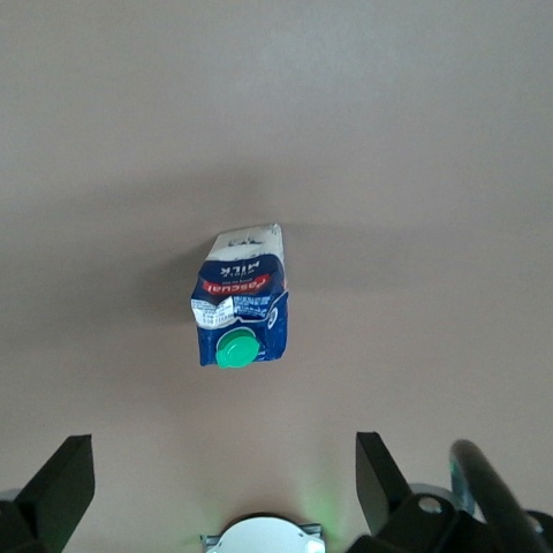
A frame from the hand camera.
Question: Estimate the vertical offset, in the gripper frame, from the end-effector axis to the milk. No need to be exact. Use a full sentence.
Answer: On the wrist cam picture, the milk is away from where the fingers aim, vertically, by 2 centimeters up.

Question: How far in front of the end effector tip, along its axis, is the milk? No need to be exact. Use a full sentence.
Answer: The axial distance from the jaws to the milk is 18 centimeters.

